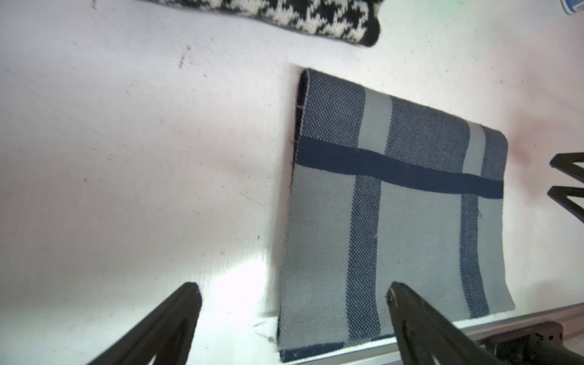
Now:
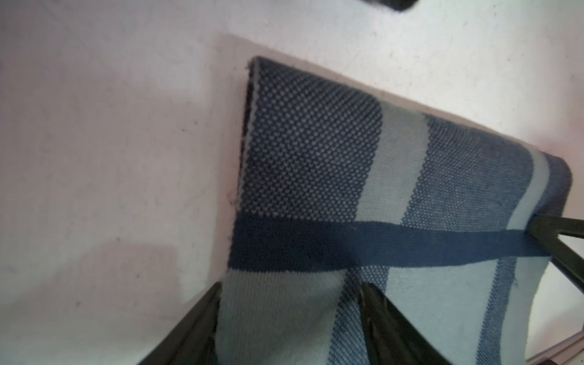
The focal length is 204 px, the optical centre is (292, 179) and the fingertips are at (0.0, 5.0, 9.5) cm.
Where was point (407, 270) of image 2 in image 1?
[393, 186]
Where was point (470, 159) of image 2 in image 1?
[420, 119]
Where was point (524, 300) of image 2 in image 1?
[492, 232]
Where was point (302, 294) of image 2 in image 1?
[333, 185]
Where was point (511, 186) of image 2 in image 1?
[455, 140]
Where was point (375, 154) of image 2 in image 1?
[364, 110]
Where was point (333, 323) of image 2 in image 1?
[351, 208]
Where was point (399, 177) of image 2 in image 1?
[378, 125]
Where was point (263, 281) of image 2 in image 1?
[312, 173]
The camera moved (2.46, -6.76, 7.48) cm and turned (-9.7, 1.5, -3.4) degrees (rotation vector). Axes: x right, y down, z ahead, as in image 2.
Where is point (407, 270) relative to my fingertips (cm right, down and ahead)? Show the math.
Same point in image 1: (393, 186)
Lens distortion: small
Corrected for the turn = (393, 186) rotated by (9.7, -1.5, 3.4) degrees = (387, 157)
Disparity in y = 157 - 270 = -113 px
Pixels from centre = 157 - 179 = -22 px
Depth = (focal length * move down - pixels from centre * move ahead) / disparity = (204 * (-6.76) - (-22) * 7.48) / (-113) = (-1379.04 - (-164.56)) / (-113) = -1214.48 / (-113) = 10.7 cm
Right of the camera: about 6.0 cm
Down from the camera: about 4.5 cm
From the fingertips = (right, down, depth) - fingertips = (6.0, 4.5, 10.7) - (0.0, 5.0, 9.5) = (6.0, -0.5, 1.2) cm
Would the fingertips close on that exact spot? no
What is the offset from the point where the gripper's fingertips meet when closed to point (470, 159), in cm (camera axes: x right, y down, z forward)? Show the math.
Same point in image 1: (420, 119)
Lens distortion: small
Corrected for the turn = (420, 119) rotated by (9.7, -1.5, 3.4) degrees = (425, 89)
Disparity in y = 89 - 159 = -70 px
Pixels from centre = 89 - 179 = -90 px
Depth = (focal length * move down - pixels from centre * move ahead) / disparity = (204 * (-6.76) - (-90) * 7.48) / (-70) = (-1379.04 - (-673.2)) / (-70) = -705.84 / (-70) = 10.1 cm
Right of the camera = (x - centre x) * depth / focal length = (470 - 292) * 10.1 / 204 = 8.8 cm
Down from the camera = (y - centre y) * depth / focal length = (159 - 179) * 10.1 / 204 = -1.0 cm
From the fingertips = (right, down, depth) - fingertips = (8.8, -1.0, 10.1) - (0.0, 5.0, 9.5) = (8.8, -6.0, 0.6) cm
Would the fingertips close on that exact spot? no
